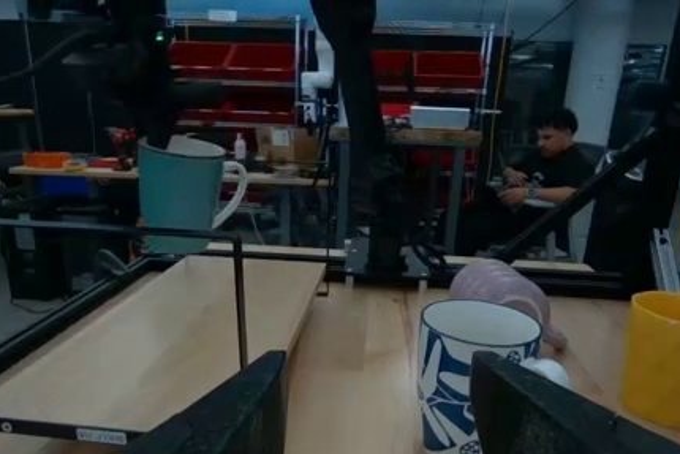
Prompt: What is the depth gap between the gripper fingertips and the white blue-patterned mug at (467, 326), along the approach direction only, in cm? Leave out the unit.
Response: 23.4

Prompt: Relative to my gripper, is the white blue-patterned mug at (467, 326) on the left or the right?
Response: right

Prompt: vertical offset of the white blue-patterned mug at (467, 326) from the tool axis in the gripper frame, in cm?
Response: 9.2 down

